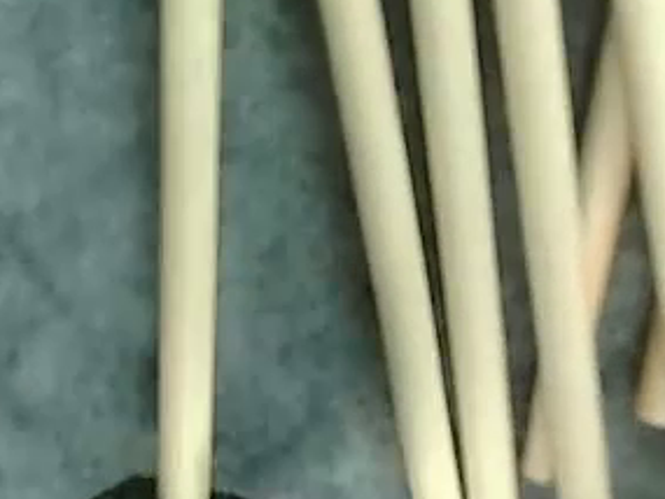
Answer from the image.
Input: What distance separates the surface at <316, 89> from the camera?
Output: 11.0 centimeters
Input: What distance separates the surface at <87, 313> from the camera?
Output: 11.4 centimeters
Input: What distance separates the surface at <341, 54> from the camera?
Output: 10.5 centimeters
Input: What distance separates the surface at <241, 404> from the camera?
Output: 11.9 centimeters
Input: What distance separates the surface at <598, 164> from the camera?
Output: 11.1 centimeters
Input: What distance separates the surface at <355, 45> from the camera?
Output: 10.5 centimeters
